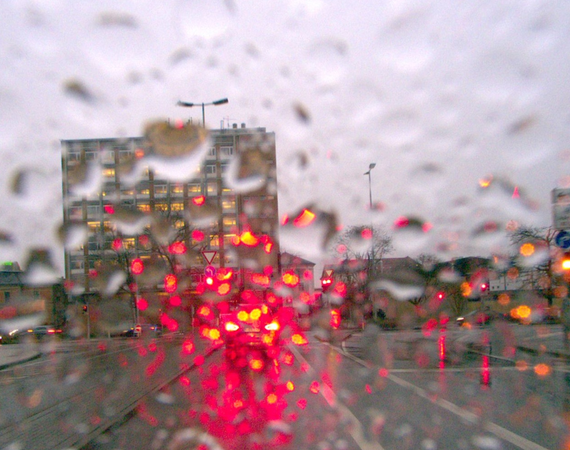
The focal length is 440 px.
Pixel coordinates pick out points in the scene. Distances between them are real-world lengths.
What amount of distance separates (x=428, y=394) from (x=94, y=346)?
34.4 meters

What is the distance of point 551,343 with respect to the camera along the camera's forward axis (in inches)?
583

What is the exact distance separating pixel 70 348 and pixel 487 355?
62766mm

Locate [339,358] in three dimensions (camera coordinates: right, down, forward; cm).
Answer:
(269, 657, 2141)

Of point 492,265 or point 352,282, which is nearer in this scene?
point 492,265

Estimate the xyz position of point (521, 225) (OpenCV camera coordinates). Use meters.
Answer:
(8.01, 0.12, 15.82)

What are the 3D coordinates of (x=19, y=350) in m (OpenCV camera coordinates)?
(-38.28, 17.59, 59.09)

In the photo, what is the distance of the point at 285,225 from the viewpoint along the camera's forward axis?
25644 millimetres

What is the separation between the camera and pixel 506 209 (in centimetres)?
1598

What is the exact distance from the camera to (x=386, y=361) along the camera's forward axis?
69.0 ft

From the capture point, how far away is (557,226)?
1509 centimetres

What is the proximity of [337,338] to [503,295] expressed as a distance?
332 inches

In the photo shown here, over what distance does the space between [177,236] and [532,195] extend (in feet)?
49.7

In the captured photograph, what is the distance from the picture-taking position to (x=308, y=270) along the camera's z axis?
22.4 metres

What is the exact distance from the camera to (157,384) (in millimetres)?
8025

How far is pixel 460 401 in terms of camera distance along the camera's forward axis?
701 centimetres

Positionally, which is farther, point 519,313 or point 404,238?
point 404,238

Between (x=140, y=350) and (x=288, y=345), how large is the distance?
793 inches

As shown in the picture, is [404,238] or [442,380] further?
[404,238]

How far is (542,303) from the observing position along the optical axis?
49.8 feet

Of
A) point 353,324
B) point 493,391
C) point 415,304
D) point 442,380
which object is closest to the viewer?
point 493,391

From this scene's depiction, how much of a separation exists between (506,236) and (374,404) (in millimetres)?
9812

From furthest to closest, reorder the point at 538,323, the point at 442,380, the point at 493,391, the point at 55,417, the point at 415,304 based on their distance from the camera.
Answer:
the point at 415,304 → the point at 538,323 → the point at 442,380 → the point at 493,391 → the point at 55,417
